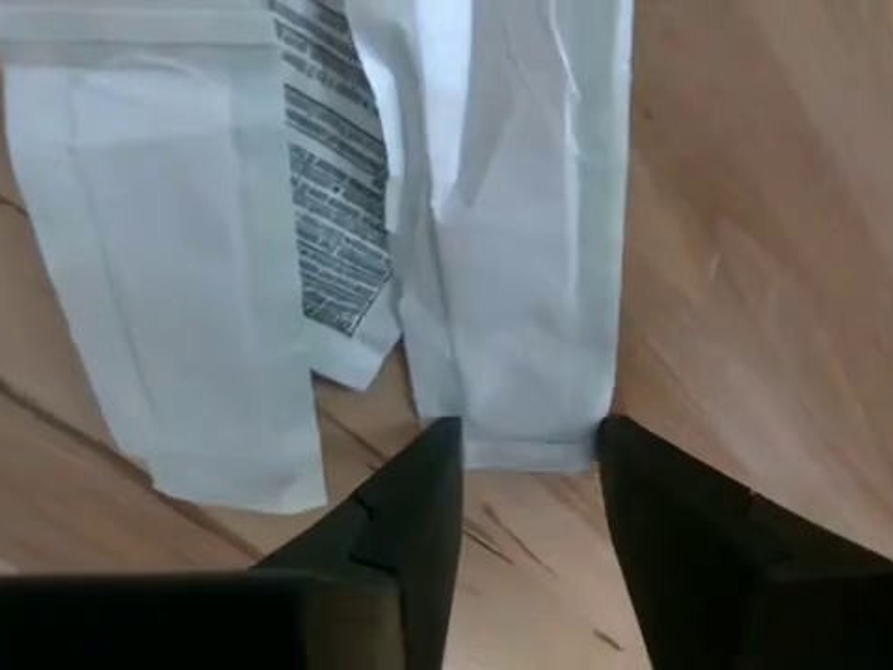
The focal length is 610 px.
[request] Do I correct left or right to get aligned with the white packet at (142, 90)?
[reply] Left, that's it.
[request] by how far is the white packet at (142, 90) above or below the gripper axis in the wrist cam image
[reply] Offset is 5.8 centimetres up.
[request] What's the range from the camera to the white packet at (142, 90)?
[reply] About 6.9 centimetres.
